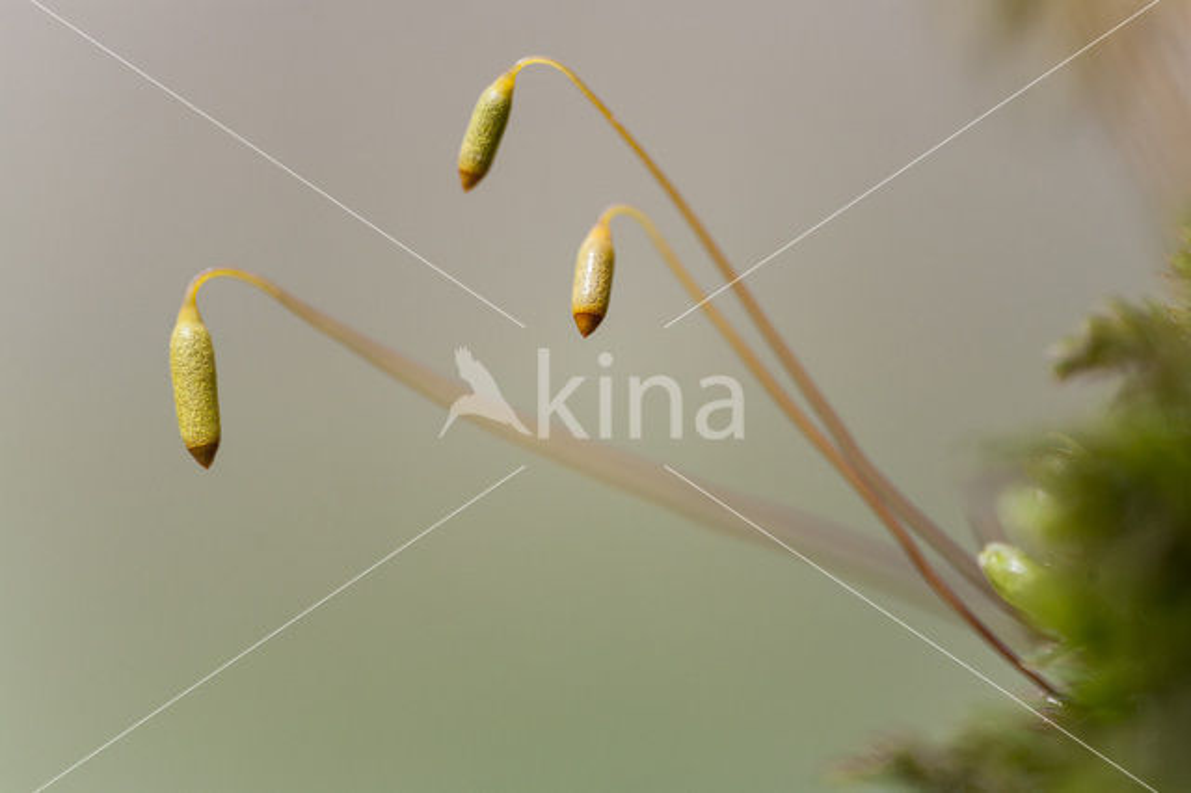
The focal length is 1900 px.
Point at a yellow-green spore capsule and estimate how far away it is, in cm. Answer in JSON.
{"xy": [196, 386], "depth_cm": 3.9}
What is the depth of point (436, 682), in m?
0.057
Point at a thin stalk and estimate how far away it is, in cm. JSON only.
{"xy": [615, 458], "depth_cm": 4.4}
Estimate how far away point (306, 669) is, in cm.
6.0
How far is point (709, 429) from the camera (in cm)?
5.7
